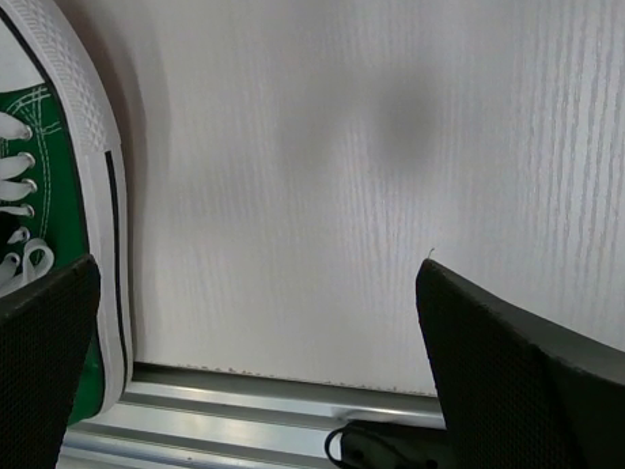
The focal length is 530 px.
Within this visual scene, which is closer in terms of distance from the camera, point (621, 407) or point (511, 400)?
point (621, 407)

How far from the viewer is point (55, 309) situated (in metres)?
0.116

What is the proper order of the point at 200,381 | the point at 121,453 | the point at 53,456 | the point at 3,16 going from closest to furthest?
1. the point at 53,456
2. the point at 3,16
3. the point at 200,381
4. the point at 121,453

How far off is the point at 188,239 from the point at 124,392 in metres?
0.126

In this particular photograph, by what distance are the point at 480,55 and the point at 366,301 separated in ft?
0.435

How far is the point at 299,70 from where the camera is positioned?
0.253m

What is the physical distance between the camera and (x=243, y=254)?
294 mm

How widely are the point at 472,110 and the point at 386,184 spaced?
0.051m

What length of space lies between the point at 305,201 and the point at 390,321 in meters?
0.077

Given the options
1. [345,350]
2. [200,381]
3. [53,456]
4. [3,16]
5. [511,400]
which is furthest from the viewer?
[200,381]

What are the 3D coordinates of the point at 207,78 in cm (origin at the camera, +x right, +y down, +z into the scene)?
(-5.4, -8.0, 26.5)

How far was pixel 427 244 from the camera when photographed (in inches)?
10.55

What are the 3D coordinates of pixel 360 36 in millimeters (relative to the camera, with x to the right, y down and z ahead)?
(22, -91, 242)

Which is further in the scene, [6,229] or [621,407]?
[6,229]

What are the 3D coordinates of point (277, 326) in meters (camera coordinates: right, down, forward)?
(-0.020, 0.052, 0.304)

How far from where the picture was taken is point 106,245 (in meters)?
0.275

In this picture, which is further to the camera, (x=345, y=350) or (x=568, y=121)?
(x=345, y=350)

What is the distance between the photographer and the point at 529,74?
0.232 metres

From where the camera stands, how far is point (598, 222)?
24.7 centimetres

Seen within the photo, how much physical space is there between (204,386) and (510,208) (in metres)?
0.207

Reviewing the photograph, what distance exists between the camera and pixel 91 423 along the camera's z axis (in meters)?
0.368

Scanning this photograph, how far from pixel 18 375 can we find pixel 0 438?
1.1cm

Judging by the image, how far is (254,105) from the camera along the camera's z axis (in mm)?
264
